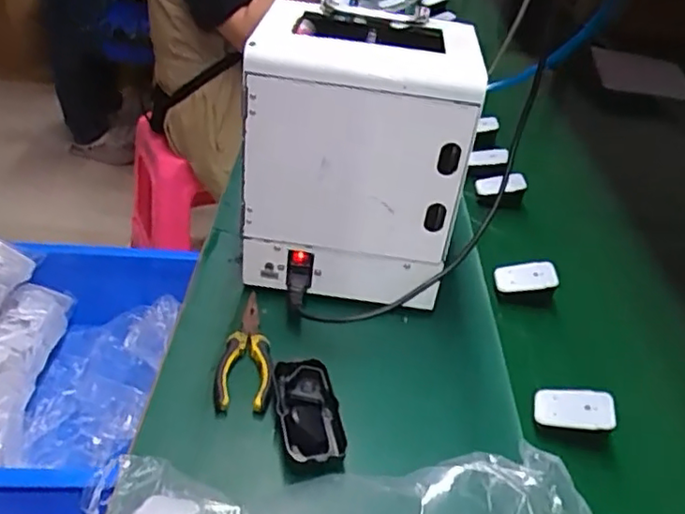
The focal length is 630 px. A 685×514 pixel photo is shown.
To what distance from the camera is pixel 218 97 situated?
4.246ft

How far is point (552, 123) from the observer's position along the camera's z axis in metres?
1.480

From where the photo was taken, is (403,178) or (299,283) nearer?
(403,178)

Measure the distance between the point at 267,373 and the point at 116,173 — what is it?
2.010m

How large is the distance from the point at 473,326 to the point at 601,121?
969 millimetres

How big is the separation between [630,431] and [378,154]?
958 millimetres

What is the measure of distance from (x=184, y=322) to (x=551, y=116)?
1.102m

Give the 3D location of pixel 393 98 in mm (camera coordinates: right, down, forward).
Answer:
(44, -137, 543)

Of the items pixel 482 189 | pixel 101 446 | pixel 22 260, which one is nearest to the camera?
pixel 101 446

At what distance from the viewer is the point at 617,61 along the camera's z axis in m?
1.428

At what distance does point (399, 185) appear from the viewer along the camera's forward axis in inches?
23.34

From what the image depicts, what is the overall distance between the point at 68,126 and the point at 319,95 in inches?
85.72

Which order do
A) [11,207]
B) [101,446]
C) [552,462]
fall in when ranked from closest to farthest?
[552,462] → [101,446] → [11,207]

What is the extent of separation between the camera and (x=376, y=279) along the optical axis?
26.31 inches

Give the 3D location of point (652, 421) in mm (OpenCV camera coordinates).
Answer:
(600, 318, 1211)

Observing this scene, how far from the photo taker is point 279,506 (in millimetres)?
480

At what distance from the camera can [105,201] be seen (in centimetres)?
241.5

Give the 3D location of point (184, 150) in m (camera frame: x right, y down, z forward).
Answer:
(-0.363, -0.244, 1.435)

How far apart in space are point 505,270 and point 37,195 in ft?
7.232

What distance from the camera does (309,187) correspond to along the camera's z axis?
610 mm

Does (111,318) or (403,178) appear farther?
(111,318)

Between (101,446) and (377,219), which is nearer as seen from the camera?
(377,219)

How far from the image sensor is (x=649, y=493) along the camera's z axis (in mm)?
1185
